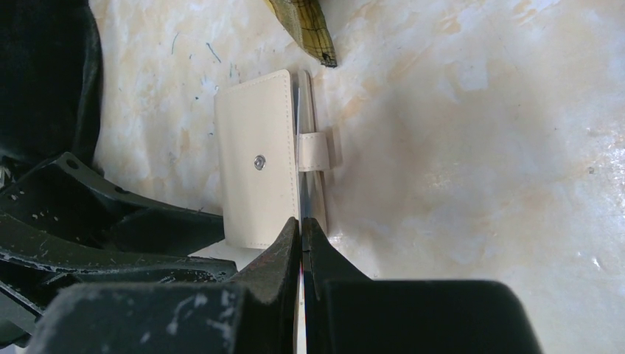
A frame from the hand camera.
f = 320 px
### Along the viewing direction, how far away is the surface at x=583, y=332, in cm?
Around 12.5 centimetres

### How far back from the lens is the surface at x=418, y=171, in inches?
Around 6.3 inches

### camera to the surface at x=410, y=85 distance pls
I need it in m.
Around 0.159 metres

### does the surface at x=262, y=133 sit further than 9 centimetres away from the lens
Yes

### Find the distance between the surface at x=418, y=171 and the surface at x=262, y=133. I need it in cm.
Around 9.3 centimetres

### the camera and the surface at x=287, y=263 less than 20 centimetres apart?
Yes

